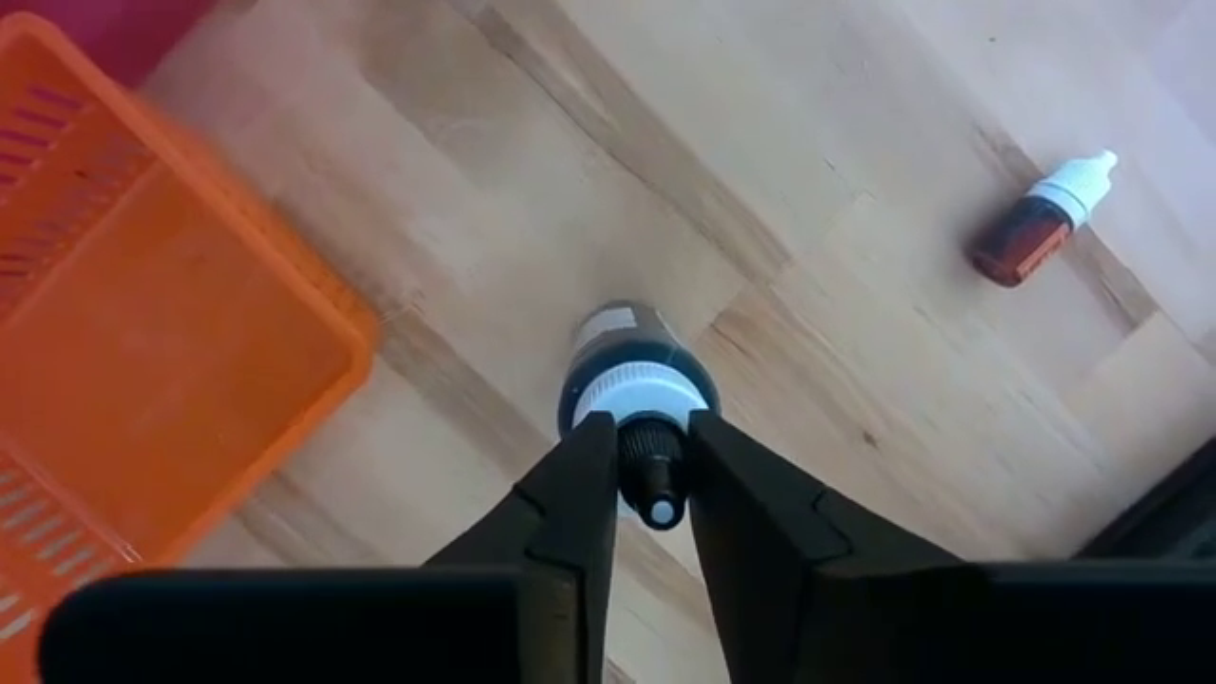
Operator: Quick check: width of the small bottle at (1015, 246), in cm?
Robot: 1.7 cm.
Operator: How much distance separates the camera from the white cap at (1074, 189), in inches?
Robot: 7.3 in.
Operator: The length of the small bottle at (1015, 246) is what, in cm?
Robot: 5.1 cm.
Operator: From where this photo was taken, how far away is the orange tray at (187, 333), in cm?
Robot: 20.5 cm.
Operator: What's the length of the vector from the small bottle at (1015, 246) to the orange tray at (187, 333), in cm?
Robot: 26.6 cm.
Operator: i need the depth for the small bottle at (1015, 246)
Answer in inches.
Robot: 7.3 in.
